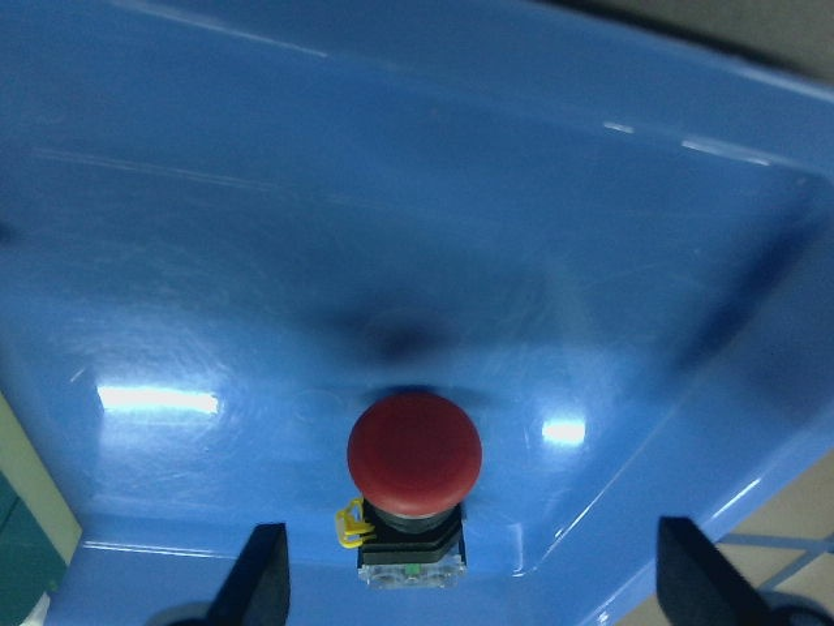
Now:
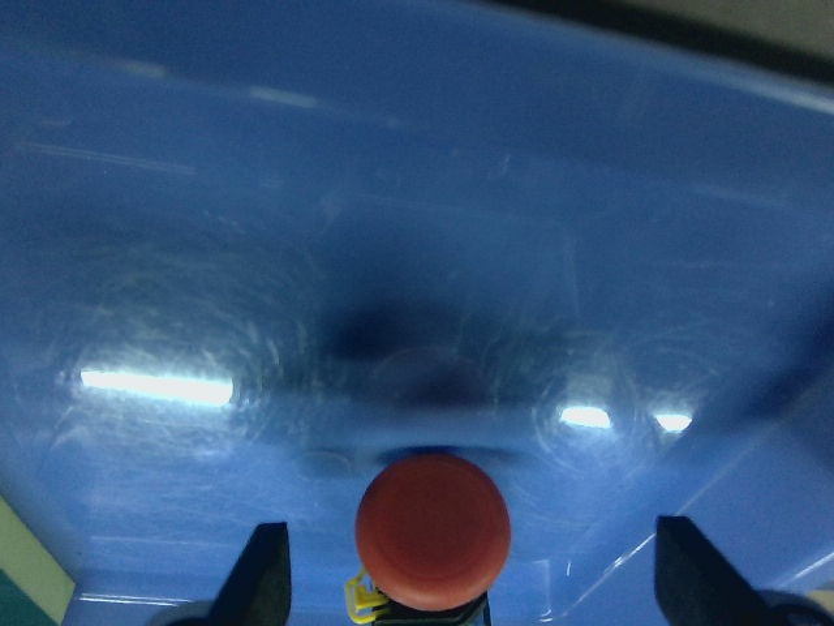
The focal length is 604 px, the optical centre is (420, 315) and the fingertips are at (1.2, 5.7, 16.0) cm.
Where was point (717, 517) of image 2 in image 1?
[666, 457]
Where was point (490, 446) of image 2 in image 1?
[464, 387]
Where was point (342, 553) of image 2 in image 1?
[331, 497]
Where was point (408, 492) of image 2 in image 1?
[392, 420]
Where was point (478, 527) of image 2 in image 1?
[454, 447]
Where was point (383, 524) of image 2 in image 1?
[372, 445]
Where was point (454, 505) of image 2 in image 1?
[432, 431]
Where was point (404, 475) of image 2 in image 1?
[389, 406]
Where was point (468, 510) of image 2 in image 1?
[445, 435]
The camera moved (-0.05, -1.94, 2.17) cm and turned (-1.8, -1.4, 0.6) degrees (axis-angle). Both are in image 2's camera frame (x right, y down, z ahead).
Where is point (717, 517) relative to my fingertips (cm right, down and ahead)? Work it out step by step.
Same point in image 1: (666, 457)
Lens distortion: small
With the camera's turn undone = (666, 457) rotated by (1.8, 1.4, -0.6) degrees = (683, 436)
Shift in y = 436 - 517 = -81 px
Pixels from centre = 436 - 315 = 121 px
Depth = (focal length × move down - pixels from centre × move ahead) / shift = (604 × (-1.94) - 121 × 2.17) / (-81) = (-1171.76 - 262.57) / (-81) = -1434.33 / (-81) = 17.7 cm
Right of the camera = (x - centre x) × depth / focal length = (717 - 420) × 17.7 / 604 = 8.7 cm
Down from the camera = (y - centre y) × depth / focal length = (517 - 315) × 17.7 / 604 = 5.9 cm
Offset = (right, down, depth) - fingertips = (8.7, 5.9, 17.7) - (1.2, 5.7, 16.0) = (7.5, 0.2, 1.7) cm
Would closing now pinch that exact spot? no
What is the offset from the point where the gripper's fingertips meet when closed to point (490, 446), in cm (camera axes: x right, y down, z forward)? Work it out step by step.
Same point in image 1: (464, 387)
Lens distortion: small
With the camera's turn undone = (464, 387) rotated by (1.8, 1.4, -0.6) degrees = (479, 367)
Shift in y = 367 - 446 = -79 px
Pixels from centre = 367 - 315 = 52 px
Depth = (focal length × move down - pixels from centre × move ahead) / shift = (604 × (-1.94) - 52 × 2.17) / (-79) = (-1171.76 - 112.84) / (-79) = -1284.6 / (-79) = 16.3 cm
Right of the camera = (x - centre x) × depth / focal length = (490 - 420) × 16.3 / 604 = 1.9 cm
Down from the camera = (y - centre y) × depth / focal length = (446 - 315) × 16.3 / 604 = 3.5 cm
Offset = (right, down, depth) - fingertips = (1.9, 3.5, 16.3) - (1.2, 5.7, 16.0) = (0.7, -2.2, 0.3) cm
Would closing now pinch that exact spot? no
